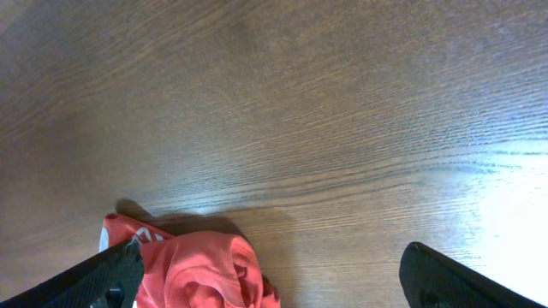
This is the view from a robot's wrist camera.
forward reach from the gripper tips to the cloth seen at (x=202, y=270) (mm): 126
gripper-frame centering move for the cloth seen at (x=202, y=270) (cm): left 6.8, down 14.6
